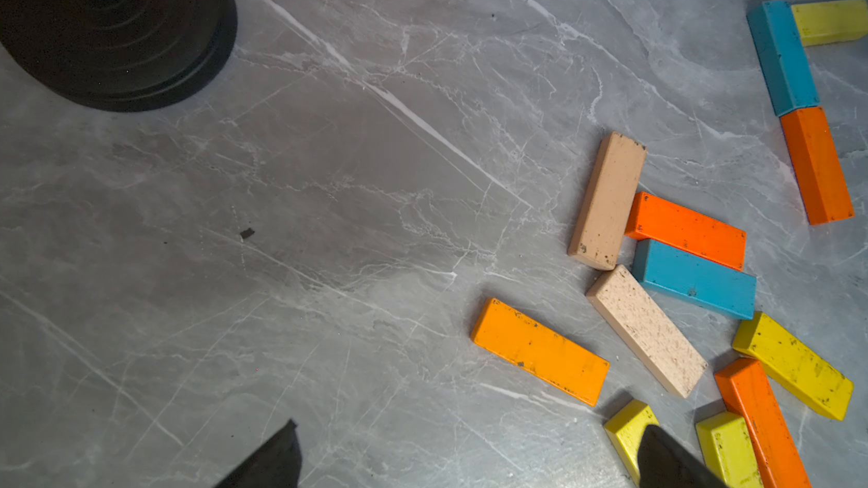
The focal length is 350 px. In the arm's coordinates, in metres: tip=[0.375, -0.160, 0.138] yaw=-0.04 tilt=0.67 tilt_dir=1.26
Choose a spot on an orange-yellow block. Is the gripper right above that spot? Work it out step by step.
Orange-yellow block: pixel (508, 334)
Going straight down, the gripper lands at: (432, 374)
Error right in the picture ≈ 0.044 m
Error up in the picture ≈ 0.022 m
Picture right, in the arm's axes = (cos(yaw), sin(yaw)) = (cos(-0.04), sin(-0.04)) = (0.999, -0.040)
Picture up, in the arm's axes = (-sin(yaw), cos(yaw)) = (0.040, 0.999)
Move = error right · picture right + error up · picture up = 0.044 · (0.999, -0.040) + 0.022 · (0.040, 0.999) = (0.045, 0.020) m
Target = tip + move = (0.375, -0.160) + (0.045, 0.020) = (0.420, -0.140) m
Distance to move = √(0.045² + 0.020²) = 0.049 m
Lined up (within 0.02 m)? 0.049 ≥ 0.02, so no
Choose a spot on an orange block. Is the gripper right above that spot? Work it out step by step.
Orange block: pixel (747, 392)
Going straight down, the gripper lands at: (432, 374)
Error right in the picture ≈ 0.214 m
Error up in the picture ≈ -0.017 m
Picture right, in the arm's axes = (cos(yaw), sin(yaw)) = (cos(-0.04), sin(-0.04)) = (0.999, -0.040)
Picture up, in the arm's axes = (-sin(yaw), cos(yaw)) = (0.040, 0.999)
Move = error right · picture right + error up · picture up = 0.214 · (0.999, -0.040) + (-0.017) · (0.040, 0.999) = (0.213, -0.026) m
Target = tip + move = (0.375, -0.160) + (0.213, -0.026) = (0.588, -0.186) m
Distance to move = √(0.213² + (-0.026)²) = 0.215 m
Lined up (within 0.02 m)? 0.215 ≥ 0.02, so no
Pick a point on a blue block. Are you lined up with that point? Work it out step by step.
Blue block: pixel (667, 270)
Going straight down, the gripper lands at: (432, 374)
Error right in the picture ≈ 0.158 m
Error up in the picture ≈ 0.060 m
Picture right, in the arm's axes = (cos(yaw), sin(yaw)) = (cos(-0.04), sin(-0.04)) = (0.999, -0.040)
Picture up, in the arm's axes = (-sin(yaw), cos(yaw)) = (0.040, 0.999)
Move = error right · picture right + error up · picture up = 0.158 · (0.999, -0.040) + 0.060 · (0.040, 0.999) = (0.160, 0.054) m
Target = tip + move = (0.375, -0.160) + (0.160, 0.054) = (0.535, -0.106) m
Distance to move = √(0.160² + 0.054²) = 0.169 m
Lined up (within 0.02 m)? 0.169 ≥ 0.02, so no
